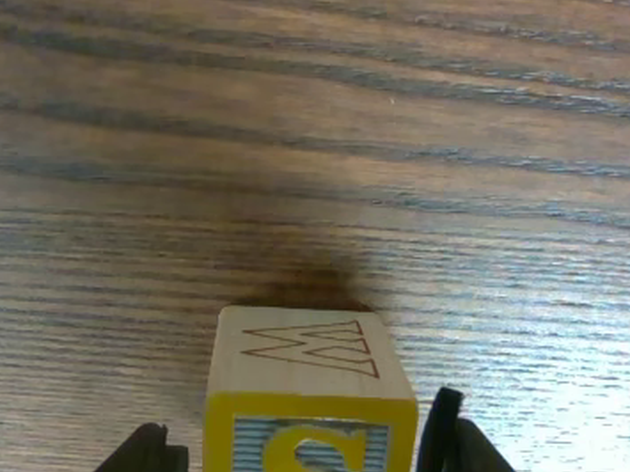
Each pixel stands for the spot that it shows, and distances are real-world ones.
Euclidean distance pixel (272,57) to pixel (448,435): 0.065 meters
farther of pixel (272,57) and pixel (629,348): Pixel (629,348)
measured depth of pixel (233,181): 0.100 meters
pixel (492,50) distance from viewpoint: 0.099 meters
